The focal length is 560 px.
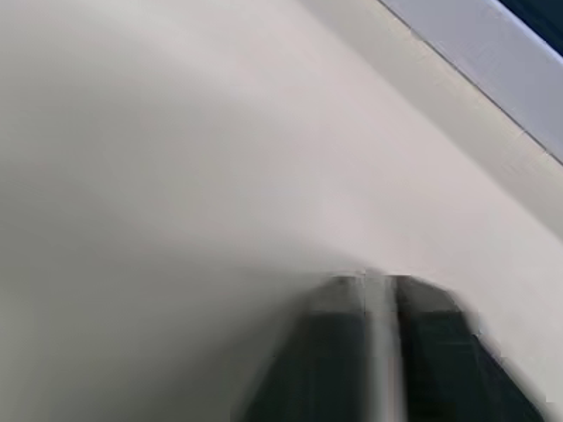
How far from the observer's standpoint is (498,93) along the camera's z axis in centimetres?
11.4

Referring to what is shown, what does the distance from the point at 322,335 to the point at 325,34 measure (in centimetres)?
7.2

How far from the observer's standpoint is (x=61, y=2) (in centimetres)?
11.2

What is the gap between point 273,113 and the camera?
111 millimetres

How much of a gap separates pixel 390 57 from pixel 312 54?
1.7cm

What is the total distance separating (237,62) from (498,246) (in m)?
0.064

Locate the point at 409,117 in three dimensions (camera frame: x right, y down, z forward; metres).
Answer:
(0.027, -0.020, 0.118)

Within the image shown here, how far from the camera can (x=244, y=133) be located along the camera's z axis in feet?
0.356

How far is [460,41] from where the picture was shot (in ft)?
0.378

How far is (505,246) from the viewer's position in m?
0.109

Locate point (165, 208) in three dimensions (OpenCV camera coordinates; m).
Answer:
(-0.020, 0.000, 0.101)

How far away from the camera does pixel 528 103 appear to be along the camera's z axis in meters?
0.112

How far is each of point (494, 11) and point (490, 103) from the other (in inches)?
0.72

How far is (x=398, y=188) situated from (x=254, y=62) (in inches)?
1.51

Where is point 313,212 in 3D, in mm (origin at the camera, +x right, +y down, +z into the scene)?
(6, 0, 106)

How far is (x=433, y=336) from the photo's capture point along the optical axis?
0.072m

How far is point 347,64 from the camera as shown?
0.390ft
